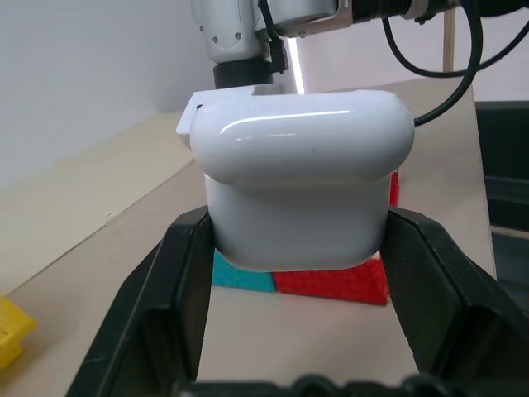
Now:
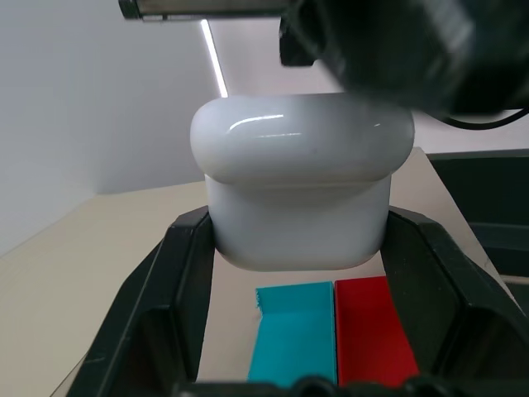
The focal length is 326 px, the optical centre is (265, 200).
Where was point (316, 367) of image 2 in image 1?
hidden
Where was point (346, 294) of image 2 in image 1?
hidden
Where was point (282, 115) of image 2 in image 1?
moved
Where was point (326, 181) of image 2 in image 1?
on the gripper
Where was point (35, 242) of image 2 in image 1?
[107, 143]
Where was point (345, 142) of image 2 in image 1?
moved
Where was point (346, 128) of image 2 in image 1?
moved
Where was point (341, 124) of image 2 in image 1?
moved
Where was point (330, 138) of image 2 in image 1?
moved
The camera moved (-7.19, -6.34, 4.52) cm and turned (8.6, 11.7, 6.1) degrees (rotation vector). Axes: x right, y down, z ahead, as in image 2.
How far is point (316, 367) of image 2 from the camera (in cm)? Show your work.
Match in image 1: hidden, so can't triangulate
Depth by eye ≈ 23.9 cm
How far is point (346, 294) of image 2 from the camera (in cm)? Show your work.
Match in image 1: hidden, so can't triangulate
Depth by eye ≈ 27.5 cm
